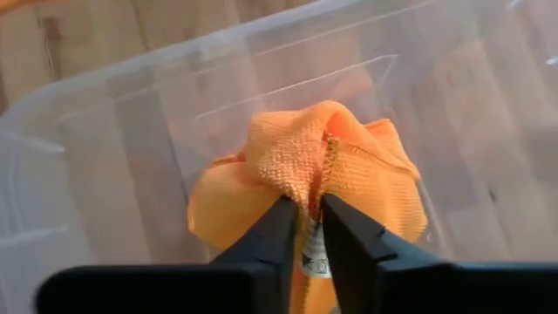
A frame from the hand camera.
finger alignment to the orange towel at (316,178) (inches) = right by 0.0, up by 0.5
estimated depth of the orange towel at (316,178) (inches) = 4.1
